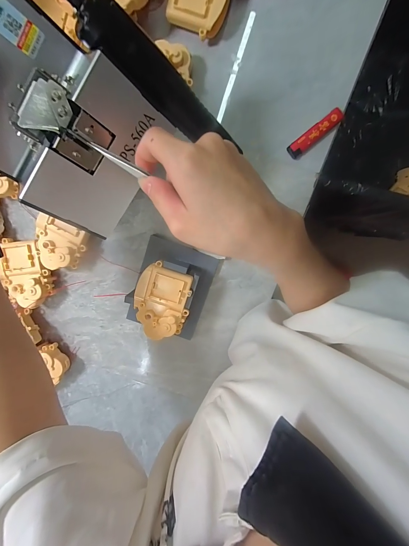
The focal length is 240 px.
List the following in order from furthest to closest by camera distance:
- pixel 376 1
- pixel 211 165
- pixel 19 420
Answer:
1. pixel 376 1
2. pixel 19 420
3. pixel 211 165

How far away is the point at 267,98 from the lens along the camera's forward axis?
328mm

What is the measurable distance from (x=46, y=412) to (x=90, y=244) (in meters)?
0.23

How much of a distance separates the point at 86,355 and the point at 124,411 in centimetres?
11.8

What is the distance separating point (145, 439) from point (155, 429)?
0.04m

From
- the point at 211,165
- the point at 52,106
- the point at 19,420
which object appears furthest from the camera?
the point at 19,420

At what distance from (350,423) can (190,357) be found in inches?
10.69

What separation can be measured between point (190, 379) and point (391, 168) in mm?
700

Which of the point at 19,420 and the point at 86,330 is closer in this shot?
the point at 19,420

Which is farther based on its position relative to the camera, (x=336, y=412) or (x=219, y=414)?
(x=219, y=414)

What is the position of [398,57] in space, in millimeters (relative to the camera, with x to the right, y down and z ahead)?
(445, -494, 557)

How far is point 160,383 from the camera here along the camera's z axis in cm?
41.2

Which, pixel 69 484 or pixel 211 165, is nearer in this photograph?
pixel 211 165

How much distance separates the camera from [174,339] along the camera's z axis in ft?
1.28

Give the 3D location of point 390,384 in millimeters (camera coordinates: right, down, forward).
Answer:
(120, 72, 157)

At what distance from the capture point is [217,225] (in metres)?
0.15

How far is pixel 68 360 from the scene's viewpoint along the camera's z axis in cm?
38.7

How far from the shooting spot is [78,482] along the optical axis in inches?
7.67

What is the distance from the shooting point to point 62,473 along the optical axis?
18.9 cm

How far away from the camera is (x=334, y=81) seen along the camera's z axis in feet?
1.08

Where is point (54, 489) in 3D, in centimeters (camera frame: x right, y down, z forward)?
(-11.1, 16.0, 18.0)

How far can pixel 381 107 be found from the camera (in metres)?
0.60

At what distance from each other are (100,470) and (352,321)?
25.2 cm
